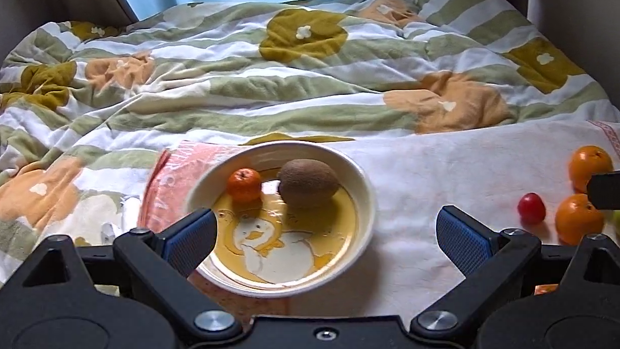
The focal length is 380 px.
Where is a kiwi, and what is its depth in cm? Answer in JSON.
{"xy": [307, 182], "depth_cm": 37.8}
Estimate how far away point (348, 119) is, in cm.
79.6
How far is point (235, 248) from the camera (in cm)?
36.1
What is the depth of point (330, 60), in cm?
97.2
